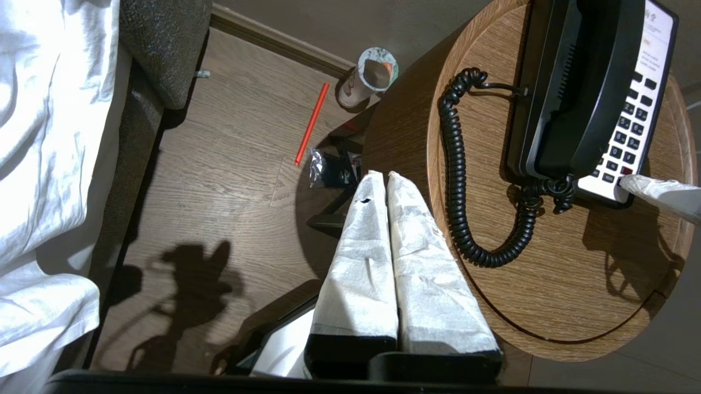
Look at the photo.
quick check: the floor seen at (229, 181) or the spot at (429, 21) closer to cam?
spot at (429, 21)
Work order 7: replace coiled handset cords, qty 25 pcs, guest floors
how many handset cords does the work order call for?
The work order calls for 25 pcs.
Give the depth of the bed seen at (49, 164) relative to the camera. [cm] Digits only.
26
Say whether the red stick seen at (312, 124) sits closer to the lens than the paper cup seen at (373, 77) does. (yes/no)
no
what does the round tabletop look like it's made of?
Wood or wood veneer
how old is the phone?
Can't tell from the photo
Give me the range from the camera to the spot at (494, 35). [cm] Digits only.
35
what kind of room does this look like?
A bedroom or hotel room
